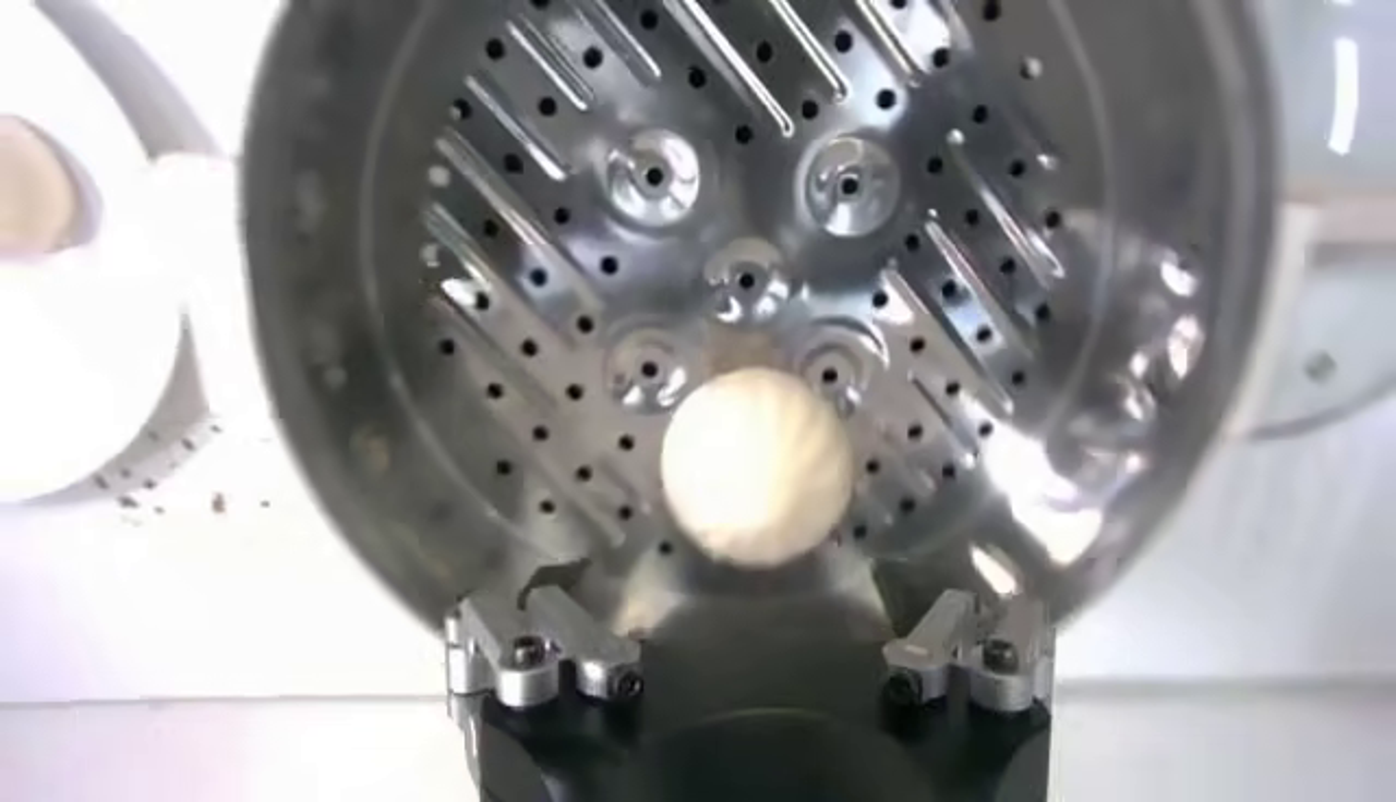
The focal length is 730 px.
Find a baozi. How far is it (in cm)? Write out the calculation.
Position in the image: (749, 463)
Edge pixels: (687, 398), (826, 536)
Size in the image = √((826 - 687)² + (536 - 398)²) = 196 px
True size ≈ 7.6 cm
Depth = focal length · true size / size in the image = 730 · 7.6 / 196 = 28.3 cm
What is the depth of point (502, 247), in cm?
27.1
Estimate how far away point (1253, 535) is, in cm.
51.2
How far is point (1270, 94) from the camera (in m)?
0.199
